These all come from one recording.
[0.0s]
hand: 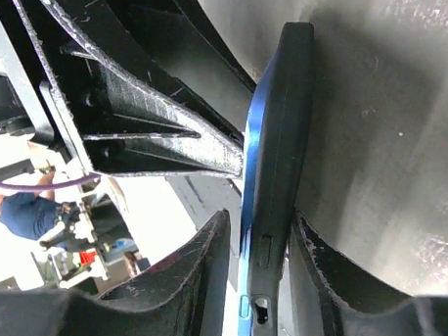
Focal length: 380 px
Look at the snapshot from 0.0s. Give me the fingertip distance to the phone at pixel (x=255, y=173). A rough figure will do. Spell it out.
Twenty-seven millimetres

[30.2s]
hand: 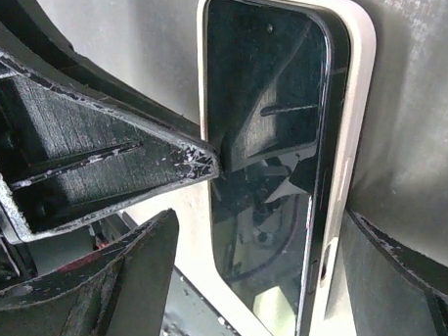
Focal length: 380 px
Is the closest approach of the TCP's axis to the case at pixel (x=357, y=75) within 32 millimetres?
No

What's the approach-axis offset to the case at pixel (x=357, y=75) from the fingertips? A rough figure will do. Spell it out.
Fourteen millimetres

